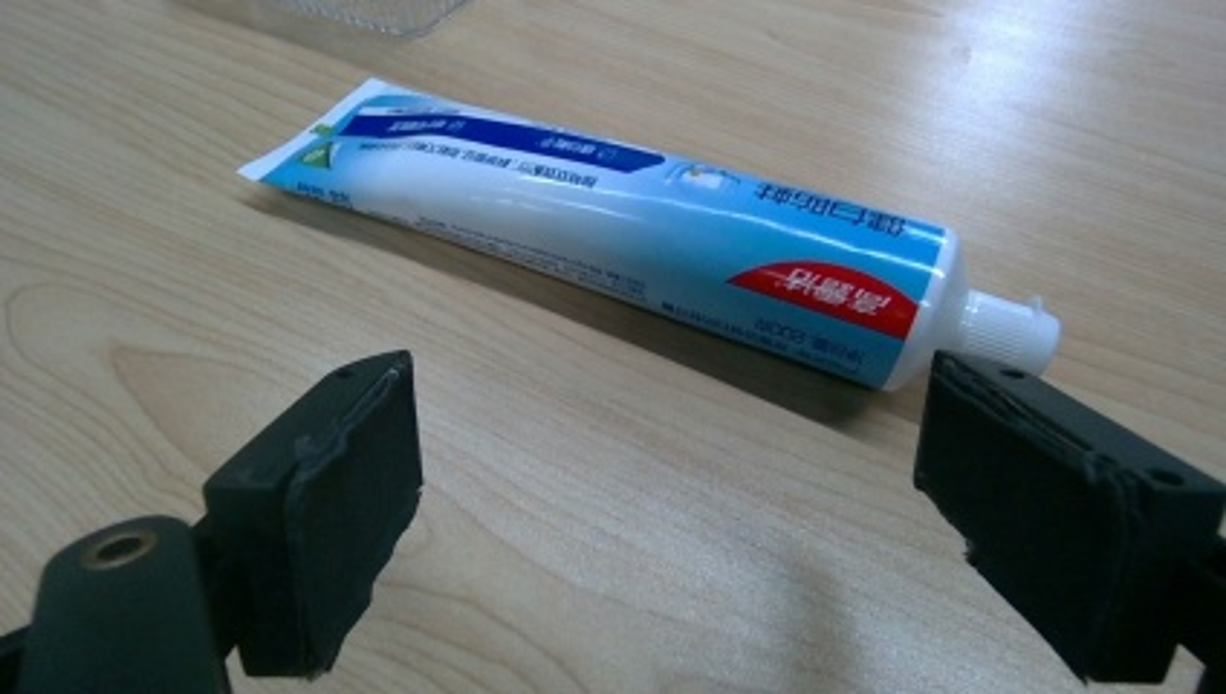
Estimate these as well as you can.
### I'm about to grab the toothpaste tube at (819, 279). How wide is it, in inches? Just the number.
1.4

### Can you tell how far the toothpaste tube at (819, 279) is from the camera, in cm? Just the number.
13.0

